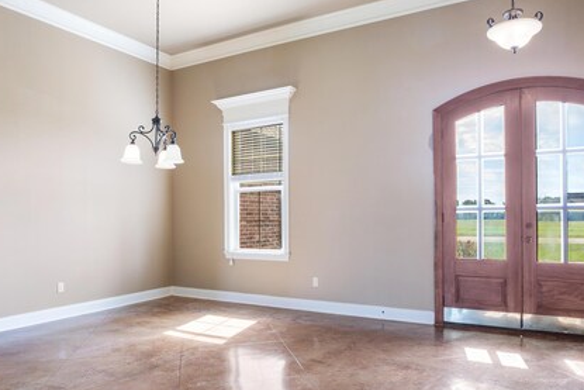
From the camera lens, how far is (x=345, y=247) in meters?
4.91

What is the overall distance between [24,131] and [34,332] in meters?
2.16

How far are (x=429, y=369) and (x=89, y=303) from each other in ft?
13.7

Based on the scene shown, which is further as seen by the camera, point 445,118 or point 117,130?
point 117,130

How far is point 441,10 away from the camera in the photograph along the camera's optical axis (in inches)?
175

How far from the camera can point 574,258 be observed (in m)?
3.73

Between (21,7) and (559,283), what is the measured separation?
6272 millimetres

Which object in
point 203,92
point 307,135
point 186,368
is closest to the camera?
point 186,368

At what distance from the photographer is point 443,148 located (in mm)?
4357

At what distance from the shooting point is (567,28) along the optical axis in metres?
3.82

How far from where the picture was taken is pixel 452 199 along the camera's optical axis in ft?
14.1

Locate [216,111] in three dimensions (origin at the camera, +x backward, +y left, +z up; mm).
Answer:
(-6082, 1080, 1191)

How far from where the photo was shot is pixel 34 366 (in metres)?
3.40

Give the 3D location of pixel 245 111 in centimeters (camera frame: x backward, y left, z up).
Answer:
(-576, 62, 113)

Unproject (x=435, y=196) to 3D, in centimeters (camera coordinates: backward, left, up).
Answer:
(-434, -155, -2)

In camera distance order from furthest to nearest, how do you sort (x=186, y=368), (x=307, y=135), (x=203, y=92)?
(x=203, y=92), (x=307, y=135), (x=186, y=368)

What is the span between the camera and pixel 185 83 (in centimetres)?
639

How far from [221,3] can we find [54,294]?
3.87 m

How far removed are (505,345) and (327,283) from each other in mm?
2106

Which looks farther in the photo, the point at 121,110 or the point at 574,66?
the point at 121,110

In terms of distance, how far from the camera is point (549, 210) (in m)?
3.86

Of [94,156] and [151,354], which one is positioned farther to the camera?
[94,156]

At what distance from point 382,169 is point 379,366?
227 centimetres
